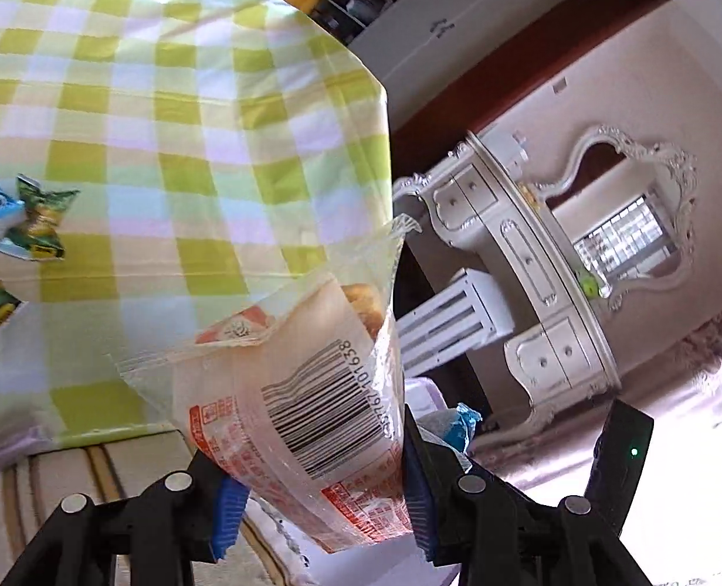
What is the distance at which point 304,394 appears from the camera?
0.273ft

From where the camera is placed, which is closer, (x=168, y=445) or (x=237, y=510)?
(x=237, y=510)

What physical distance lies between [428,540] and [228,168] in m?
0.380

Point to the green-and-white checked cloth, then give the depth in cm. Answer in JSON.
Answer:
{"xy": [185, 129], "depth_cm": 33.5}

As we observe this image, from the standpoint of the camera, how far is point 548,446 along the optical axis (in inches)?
42.06

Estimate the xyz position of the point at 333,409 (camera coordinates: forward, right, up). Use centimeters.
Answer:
(8.5, -0.6, -2.8)

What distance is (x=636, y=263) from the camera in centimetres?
328.4

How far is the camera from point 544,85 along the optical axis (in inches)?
51.43

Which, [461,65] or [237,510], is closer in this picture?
[237,510]

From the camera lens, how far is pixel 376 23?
1.878 metres

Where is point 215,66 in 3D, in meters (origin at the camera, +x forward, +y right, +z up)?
(0.390, -0.185, 0.313)

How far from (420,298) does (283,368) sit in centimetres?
191.5

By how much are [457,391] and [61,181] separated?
1.852 m

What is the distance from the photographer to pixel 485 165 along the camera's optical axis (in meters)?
1.364

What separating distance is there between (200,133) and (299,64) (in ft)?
0.610

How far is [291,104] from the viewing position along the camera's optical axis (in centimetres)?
40.7

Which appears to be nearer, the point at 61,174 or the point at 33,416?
the point at 33,416

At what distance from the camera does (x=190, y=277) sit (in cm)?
25.6
